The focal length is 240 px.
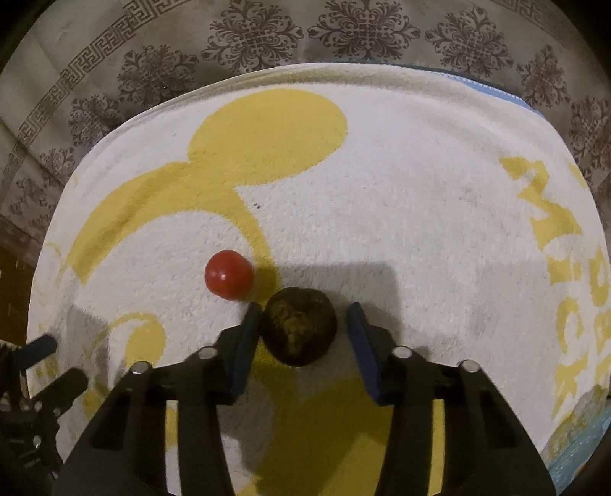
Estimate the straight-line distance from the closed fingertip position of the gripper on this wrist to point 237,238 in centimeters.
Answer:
6.4

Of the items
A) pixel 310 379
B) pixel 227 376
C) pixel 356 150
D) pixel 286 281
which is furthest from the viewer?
pixel 356 150

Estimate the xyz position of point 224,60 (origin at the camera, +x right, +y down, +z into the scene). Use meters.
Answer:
(-0.112, -0.269, 0.240)

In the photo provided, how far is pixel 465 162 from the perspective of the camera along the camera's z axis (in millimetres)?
135

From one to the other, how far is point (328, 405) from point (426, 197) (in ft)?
0.452

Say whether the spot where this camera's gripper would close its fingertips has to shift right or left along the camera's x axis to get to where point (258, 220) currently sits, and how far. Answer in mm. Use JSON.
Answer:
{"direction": "left", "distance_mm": 30}

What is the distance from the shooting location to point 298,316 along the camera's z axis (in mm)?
106

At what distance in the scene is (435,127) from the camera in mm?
152

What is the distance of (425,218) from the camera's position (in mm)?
130

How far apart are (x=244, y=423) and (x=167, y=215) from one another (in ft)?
0.529

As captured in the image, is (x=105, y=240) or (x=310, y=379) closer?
(x=310, y=379)

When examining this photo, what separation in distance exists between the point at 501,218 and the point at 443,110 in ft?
0.371

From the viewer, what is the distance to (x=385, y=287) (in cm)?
12.2

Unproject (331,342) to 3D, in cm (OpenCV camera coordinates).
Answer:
(1.4, 4.6, 11.0)

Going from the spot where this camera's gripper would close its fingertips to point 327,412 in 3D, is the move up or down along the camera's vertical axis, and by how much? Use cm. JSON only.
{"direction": "down", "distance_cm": 5.2}

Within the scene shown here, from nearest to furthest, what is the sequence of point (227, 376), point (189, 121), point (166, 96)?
point (227, 376), point (189, 121), point (166, 96)

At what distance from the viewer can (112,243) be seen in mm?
168

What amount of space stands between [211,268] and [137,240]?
103 mm

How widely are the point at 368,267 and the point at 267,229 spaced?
0.216 feet

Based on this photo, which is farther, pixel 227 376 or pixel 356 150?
pixel 356 150

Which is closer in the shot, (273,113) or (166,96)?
(273,113)

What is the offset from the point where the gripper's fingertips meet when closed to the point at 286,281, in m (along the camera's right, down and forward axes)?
(-0.010, -0.018, 0.004)

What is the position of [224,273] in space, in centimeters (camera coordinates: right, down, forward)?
(-4.2, 1.3, 12.0)

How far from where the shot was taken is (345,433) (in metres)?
0.098

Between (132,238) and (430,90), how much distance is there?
31.1 cm

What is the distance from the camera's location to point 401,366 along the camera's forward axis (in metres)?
0.070

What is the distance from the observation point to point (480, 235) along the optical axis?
11.7 centimetres
